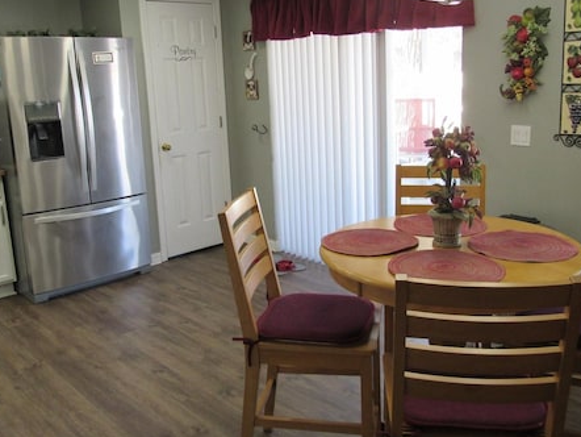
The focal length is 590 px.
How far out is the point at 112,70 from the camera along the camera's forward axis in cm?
422

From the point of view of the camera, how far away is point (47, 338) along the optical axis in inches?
141

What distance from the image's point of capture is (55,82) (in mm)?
3972

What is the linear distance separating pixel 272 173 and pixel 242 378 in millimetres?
2280

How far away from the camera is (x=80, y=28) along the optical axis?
4912mm

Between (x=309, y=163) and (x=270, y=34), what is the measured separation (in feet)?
3.38

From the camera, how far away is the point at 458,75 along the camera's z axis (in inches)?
138

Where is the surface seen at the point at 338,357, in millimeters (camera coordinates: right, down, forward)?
(168, 483, 2079)

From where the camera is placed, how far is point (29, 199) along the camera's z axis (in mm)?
4019

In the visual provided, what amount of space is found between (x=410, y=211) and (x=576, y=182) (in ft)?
2.86

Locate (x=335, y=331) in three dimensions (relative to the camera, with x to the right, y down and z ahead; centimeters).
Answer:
(16, 39, 209)

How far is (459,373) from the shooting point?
1564 millimetres

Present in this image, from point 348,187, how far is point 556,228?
1.56 m

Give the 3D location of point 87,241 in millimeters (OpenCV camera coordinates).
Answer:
(-1450, 163, 4282)

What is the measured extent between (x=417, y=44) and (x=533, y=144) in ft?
3.32

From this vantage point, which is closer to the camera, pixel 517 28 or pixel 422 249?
pixel 422 249

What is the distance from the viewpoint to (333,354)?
2.08 m

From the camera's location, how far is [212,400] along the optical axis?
281 centimetres

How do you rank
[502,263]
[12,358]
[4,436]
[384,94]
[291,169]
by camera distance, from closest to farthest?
1. [502,263]
2. [4,436]
3. [12,358]
4. [384,94]
5. [291,169]

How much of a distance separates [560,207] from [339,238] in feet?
4.64

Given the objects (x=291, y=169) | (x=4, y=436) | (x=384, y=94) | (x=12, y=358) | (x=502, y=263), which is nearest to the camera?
(x=502, y=263)

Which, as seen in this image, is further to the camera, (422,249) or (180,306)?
(180,306)

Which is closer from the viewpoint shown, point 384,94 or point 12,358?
point 12,358
